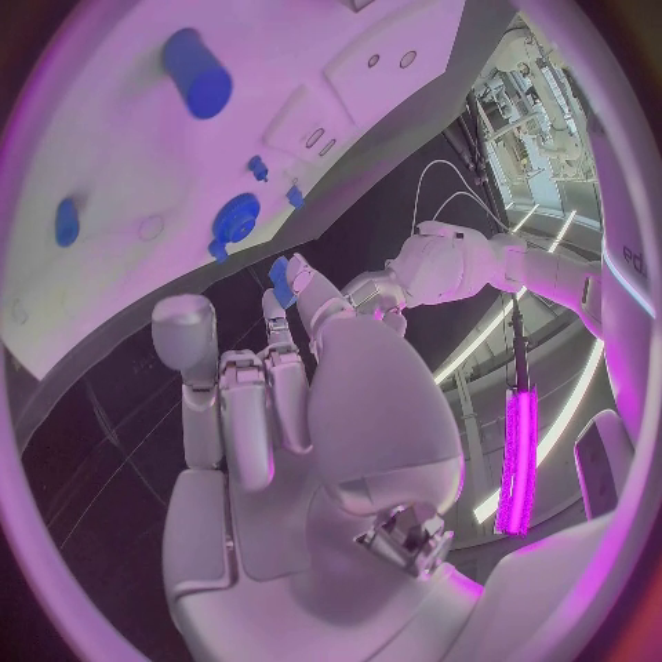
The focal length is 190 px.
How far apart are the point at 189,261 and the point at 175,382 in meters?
0.610

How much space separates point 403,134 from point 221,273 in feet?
1.436

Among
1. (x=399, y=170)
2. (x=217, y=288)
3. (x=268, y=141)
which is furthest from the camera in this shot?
(x=217, y=288)

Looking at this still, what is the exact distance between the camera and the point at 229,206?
0.527 ft

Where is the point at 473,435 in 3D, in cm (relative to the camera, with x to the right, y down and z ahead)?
(184.8, 104.1, 172.3)

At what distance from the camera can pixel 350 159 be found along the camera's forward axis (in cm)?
27.6

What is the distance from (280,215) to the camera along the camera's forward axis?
0.298m

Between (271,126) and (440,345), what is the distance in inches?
54.87

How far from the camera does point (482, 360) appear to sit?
8.522 feet

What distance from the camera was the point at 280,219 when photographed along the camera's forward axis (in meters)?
0.316

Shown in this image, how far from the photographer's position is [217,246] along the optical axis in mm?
194

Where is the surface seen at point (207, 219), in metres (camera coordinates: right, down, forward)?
(-0.120, -0.091, 0.155)

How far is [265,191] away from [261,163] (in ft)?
0.201

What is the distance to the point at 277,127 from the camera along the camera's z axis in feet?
0.377

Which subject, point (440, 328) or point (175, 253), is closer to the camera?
point (175, 253)

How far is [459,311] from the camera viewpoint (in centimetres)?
109.7

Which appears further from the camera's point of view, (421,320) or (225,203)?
(421,320)

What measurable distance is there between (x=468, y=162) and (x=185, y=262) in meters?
0.832

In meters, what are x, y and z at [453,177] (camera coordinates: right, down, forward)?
(0.475, -0.455, 0.501)

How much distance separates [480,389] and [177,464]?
3.525 metres

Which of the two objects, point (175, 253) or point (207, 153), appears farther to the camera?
point (175, 253)

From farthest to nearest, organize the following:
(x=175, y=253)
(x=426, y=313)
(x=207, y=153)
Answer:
(x=426, y=313)
(x=175, y=253)
(x=207, y=153)

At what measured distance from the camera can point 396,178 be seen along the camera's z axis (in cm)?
55.3
